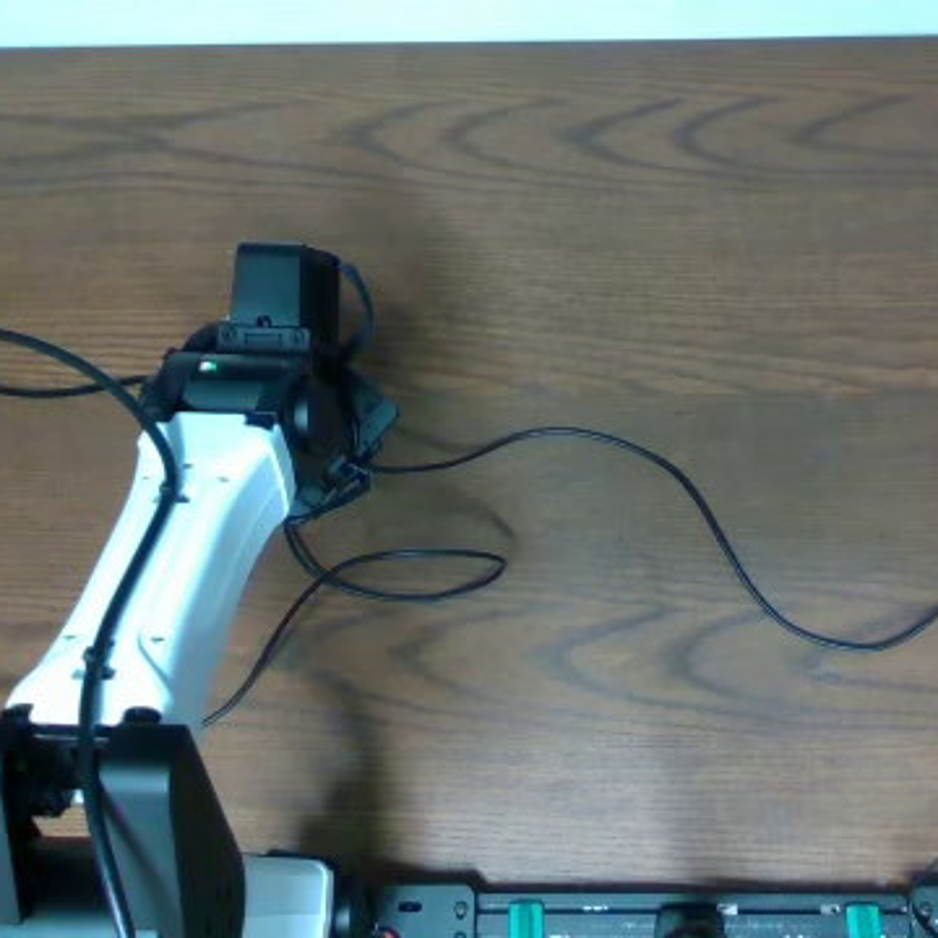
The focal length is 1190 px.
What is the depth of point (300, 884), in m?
0.657
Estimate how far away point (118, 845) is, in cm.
42.4
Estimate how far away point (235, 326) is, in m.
0.646
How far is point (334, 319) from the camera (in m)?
0.683
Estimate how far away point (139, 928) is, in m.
0.433
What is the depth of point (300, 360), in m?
0.601
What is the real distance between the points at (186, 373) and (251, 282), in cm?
8.2
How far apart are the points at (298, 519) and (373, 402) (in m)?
0.089
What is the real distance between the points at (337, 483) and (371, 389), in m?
0.064
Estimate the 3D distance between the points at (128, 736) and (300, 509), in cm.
34.6
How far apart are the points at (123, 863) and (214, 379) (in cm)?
24.5
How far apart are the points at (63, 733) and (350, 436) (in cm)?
32.7
